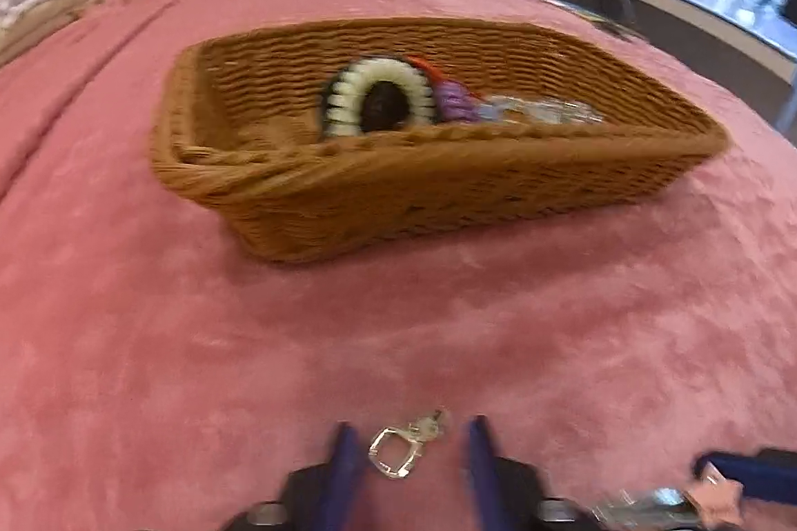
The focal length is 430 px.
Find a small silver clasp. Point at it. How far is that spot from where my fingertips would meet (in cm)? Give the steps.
Where the fingertips would meet: at (413, 439), depth ≈ 13.1 cm
Small silver clasp: at (396, 455), depth ≈ 12.0 cm
Forward = object depth - fingertip depth = 12.0 - 13.1 = -1.1 cm
Right of the fingertips ≈ -0.5 cm
Down from the fingertips ≈ 0.2 cm
Straight-line distance = √(forward² + right² + down²) = √((-1.1)² + (-0.5)² + 0.2²) = 1.2 cm
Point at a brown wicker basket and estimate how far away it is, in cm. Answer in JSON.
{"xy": [415, 148], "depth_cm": 11.1}
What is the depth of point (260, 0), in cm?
55.3
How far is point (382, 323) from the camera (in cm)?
14.8
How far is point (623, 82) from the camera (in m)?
0.23
